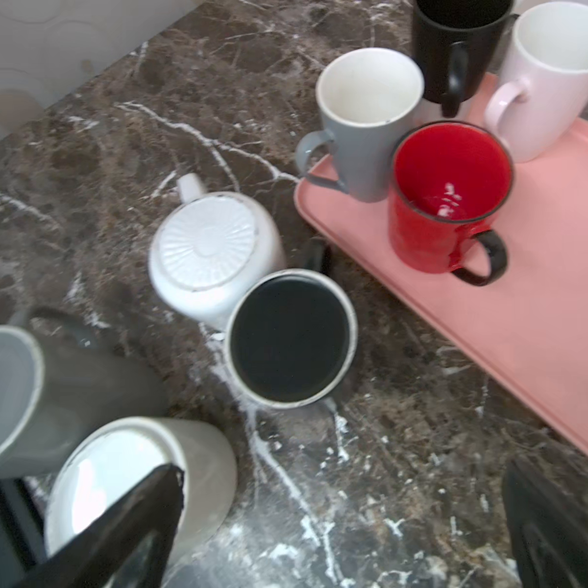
- Which direction on screen, down or up, brings the black mug at column 448, row 39 to the handle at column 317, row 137?
= down
- Imagine someone sliding the grey mug at column 369, row 86 over to the white mug at column 569, row 41. Right or left, in the image?
= right
- As pictured, is the handle to the right or the left of the gripper fingers?
= left
- which direction should the gripper slide sideways so it gets closer to the black mug at column 448, row 39?
= right
